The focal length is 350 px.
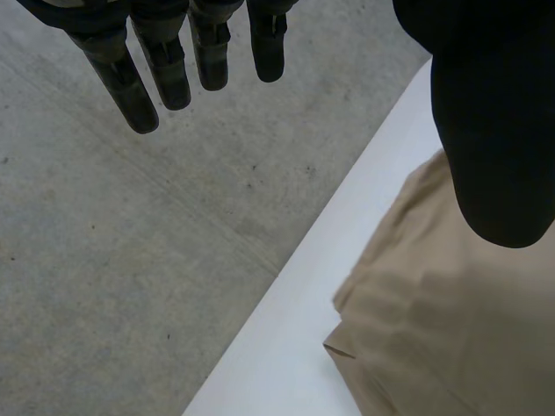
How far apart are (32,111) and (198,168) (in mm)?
290

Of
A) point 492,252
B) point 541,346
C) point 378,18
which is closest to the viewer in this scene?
point 541,346

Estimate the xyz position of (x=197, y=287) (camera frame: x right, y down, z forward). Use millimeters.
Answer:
(-146, 145, 628)

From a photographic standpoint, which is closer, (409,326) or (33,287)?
(409,326)

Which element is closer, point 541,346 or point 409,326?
point 541,346

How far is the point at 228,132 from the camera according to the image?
0.689m

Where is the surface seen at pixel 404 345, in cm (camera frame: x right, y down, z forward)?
(9.8, 10.6, 26.3)

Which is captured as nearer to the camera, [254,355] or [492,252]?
[492,252]

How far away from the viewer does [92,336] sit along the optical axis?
0.564 m

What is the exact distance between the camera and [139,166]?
62.5cm

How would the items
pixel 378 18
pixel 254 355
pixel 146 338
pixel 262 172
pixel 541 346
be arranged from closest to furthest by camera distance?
pixel 541 346, pixel 254 355, pixel 146 338, pixel 262 172, pixel 378 18

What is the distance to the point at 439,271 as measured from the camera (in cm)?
28.6

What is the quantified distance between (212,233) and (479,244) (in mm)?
474

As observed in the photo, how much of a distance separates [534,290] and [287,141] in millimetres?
566

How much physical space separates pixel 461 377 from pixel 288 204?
0.516 metres

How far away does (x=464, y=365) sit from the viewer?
21.8cm

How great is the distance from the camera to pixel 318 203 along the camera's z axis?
2.393 feet

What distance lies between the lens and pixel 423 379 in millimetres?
233

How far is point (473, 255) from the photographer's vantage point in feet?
0.877

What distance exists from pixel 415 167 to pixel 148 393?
0.562m

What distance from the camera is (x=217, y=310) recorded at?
24.93 inches

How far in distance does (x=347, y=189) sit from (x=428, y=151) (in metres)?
0.227

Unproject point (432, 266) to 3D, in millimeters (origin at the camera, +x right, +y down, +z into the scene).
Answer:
(134, 51, 297)
